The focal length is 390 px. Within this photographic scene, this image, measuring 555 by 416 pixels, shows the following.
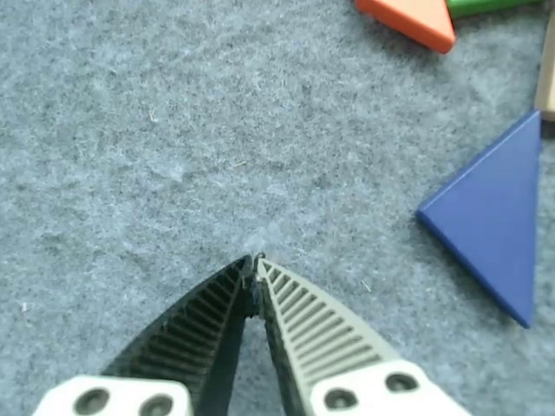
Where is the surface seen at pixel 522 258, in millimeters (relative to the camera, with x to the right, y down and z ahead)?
(72, 15, 116)

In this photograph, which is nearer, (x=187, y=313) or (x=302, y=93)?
(x=187, y=313)

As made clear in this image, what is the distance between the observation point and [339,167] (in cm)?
13.2

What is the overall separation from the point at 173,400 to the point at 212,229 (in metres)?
0.072

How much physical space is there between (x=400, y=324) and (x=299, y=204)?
0.051 m

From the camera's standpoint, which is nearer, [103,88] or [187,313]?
[187,313]

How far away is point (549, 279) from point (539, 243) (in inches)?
0.45

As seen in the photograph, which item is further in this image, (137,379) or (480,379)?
(480,379)

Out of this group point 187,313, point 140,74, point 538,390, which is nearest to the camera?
point 187,313

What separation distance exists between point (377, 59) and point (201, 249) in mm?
88

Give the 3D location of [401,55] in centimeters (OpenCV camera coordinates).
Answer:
(4.1, -5.1, 13.1)

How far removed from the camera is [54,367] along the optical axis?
0.460 feet

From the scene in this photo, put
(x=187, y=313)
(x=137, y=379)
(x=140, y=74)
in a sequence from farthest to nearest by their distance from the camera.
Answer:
(x=140, y=74)
(x=187, y=313)
(x=137, y=379)

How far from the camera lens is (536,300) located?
123mm

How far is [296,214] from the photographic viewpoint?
0.133m

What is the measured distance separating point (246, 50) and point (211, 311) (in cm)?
9.0

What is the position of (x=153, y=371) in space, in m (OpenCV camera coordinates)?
(-0.026, 0.034, 0.083)

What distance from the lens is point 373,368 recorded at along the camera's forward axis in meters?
0.077

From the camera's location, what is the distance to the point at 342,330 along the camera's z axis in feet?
0.301

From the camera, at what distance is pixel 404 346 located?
12.7cm

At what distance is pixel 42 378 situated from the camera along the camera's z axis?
14.0 centimetres

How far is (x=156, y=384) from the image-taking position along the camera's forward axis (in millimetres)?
73

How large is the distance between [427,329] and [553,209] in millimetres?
55
